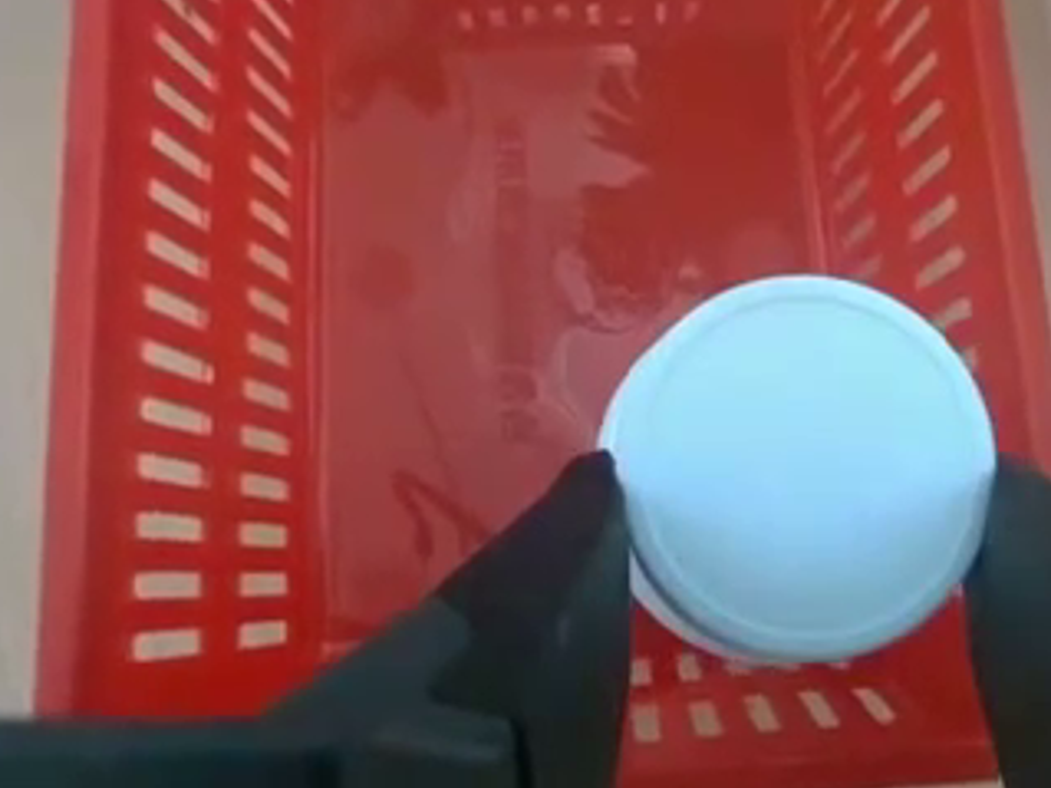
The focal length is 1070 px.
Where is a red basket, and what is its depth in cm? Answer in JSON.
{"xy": [538, 31], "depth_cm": 19.1}
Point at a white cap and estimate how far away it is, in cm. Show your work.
Location: (795, 426)
Edges: (762, 281), (846, 657)
Apparent size = sqrt((846 - 762)^2 + (657 - 281)^2) = 385 px
Real size: about 3.5 cm
Distance = focal length * real size / apparent size = 1070 * 3.5 / 385 = 9.7 cm
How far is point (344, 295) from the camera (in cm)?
17.9
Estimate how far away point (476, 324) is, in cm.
17.9
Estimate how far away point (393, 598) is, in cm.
16.9
